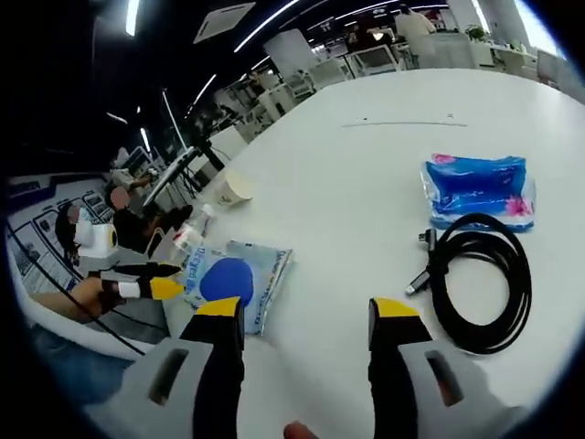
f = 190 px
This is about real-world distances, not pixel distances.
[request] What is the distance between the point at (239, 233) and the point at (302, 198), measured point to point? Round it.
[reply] 13 centimetres
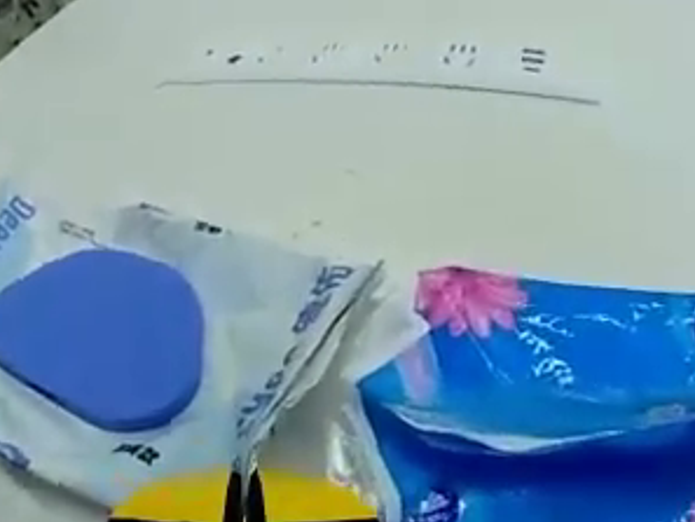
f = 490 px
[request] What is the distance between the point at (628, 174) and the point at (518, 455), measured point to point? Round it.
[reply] 14 centimetres
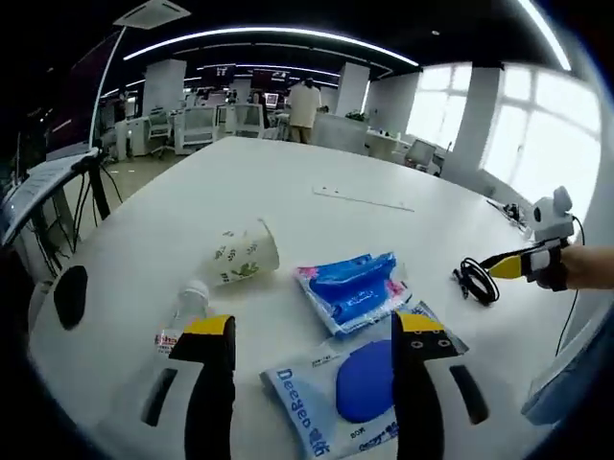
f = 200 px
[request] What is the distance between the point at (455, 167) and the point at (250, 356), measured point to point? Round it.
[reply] 335 centimetres
